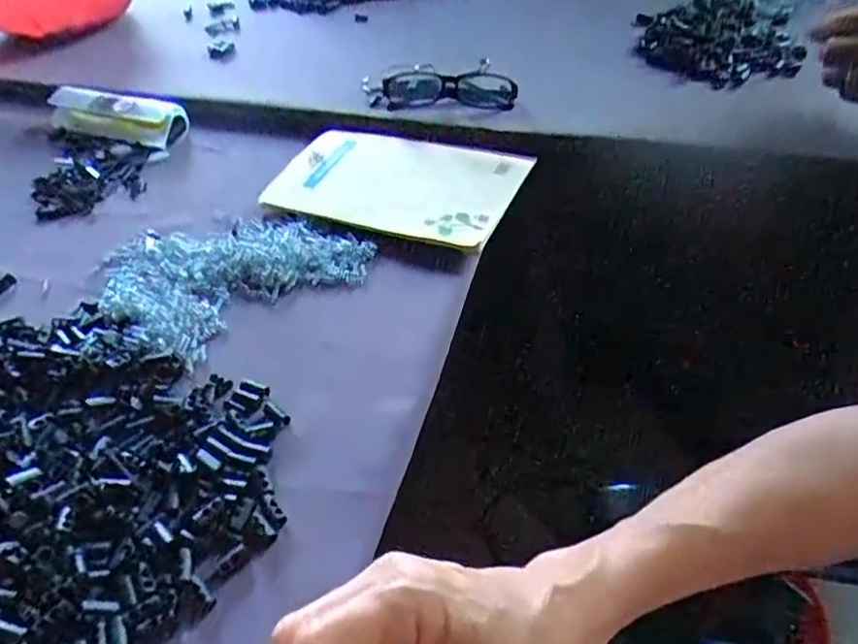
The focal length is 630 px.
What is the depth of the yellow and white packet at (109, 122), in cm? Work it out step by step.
Opposite edges: (47, 100), (189, 129)
Physical span ≈ 14.7 cm
Span in pixels = √((189 − 47)² + (129 − 100)²) = 145 px
Distance from the camera = focal length × physical span ÷ span in pixels = 630 × 14.7 ÷ 145 = 63.9 cm
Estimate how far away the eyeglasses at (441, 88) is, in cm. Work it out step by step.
Opposite edges: (366, 91), (517, 92)
Physical span ≈ 15.0 cm
Span in pixels = √((517 − 366)² + (92 − 91)²) = 151 px
Distance from the camera = focal length × physical span ÷ span in pixels = 630 × 15.0 ÷ 151 = 62.6 cm
